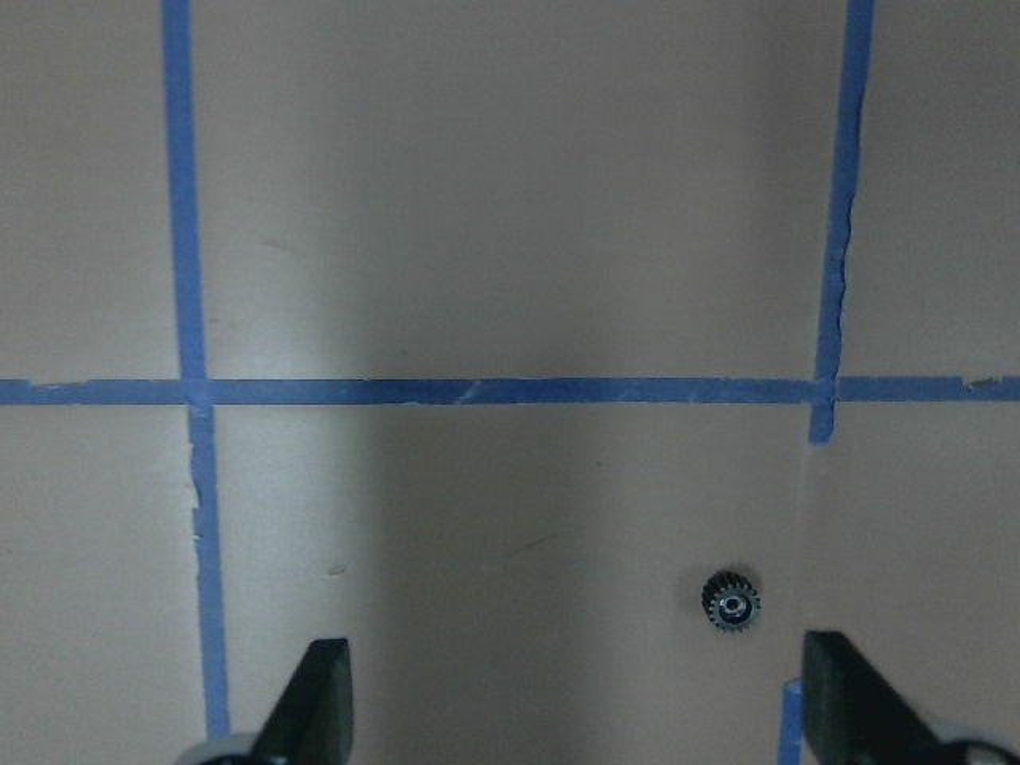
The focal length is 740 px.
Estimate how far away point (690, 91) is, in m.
0.270
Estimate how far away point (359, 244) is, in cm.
27.8
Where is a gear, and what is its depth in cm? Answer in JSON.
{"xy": [730, 601], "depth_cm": 30.2}
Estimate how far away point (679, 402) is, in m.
0.290
